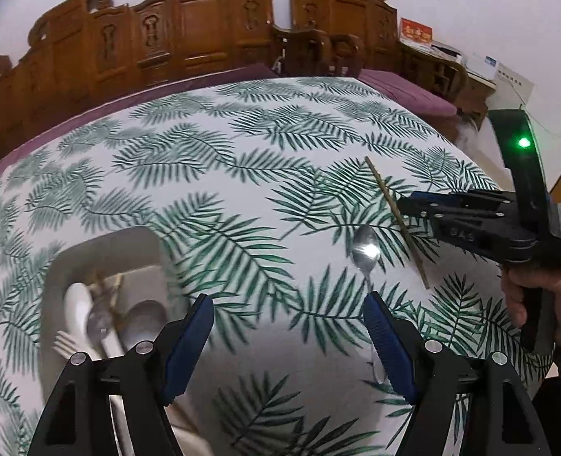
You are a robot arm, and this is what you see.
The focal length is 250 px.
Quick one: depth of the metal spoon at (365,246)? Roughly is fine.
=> 225 millimetres
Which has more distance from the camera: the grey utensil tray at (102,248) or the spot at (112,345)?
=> the grey utensil tray at (102,248)
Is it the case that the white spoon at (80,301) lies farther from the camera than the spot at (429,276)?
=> no
